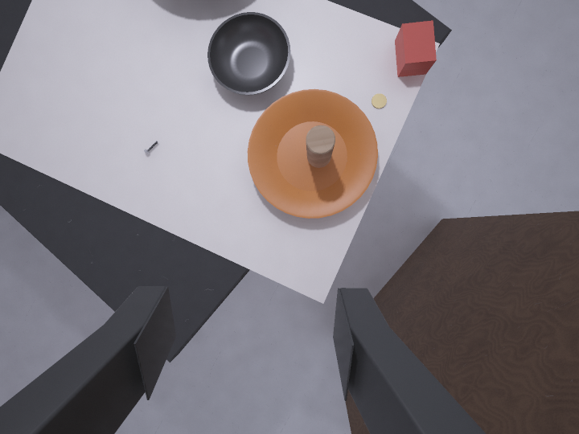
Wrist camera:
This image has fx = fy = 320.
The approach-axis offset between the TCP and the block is 0.311 metres.
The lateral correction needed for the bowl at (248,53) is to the left.
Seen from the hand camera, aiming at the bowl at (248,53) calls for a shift up.
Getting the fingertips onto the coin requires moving 0.126 metres right, 0.051 metres up and 0.321 metres forward.
